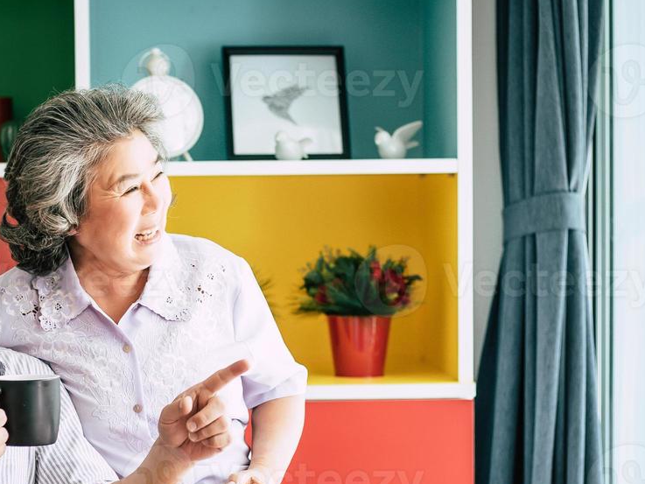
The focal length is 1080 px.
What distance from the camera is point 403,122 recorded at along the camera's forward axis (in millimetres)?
2699

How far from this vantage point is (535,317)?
248 centimetres

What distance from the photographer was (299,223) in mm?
2671

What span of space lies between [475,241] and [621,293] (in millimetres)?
433

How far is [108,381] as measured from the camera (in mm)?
1710

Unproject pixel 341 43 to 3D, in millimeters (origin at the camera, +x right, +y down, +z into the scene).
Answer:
(44, -484, 2683)

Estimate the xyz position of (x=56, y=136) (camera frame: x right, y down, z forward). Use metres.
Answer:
(-0.43, -0.17, 1.73)

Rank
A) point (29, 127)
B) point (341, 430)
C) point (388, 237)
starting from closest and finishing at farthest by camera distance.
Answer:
1. point (29, 127)
2. point (341, 430)
3. point (388, 237)

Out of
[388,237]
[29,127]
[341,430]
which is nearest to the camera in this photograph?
[29,127]

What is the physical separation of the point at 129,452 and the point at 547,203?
1150mm

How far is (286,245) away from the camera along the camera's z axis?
2.67 m

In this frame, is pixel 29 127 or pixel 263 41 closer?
pixel 29 127

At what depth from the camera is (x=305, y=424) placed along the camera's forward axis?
7.46 feet

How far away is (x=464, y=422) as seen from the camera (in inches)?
91.5

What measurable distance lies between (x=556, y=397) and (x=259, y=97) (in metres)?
0.96

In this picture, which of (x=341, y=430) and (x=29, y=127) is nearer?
(x=29, y=127)

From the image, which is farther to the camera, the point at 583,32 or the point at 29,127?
the point at 583,32

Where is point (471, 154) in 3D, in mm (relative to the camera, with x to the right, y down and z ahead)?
(316, -186, 2366)

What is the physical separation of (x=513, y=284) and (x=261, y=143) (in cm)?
66

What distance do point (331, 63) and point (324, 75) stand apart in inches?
1.5

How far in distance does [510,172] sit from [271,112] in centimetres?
57

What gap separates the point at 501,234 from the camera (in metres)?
2.76

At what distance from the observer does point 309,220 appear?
2.68 meters
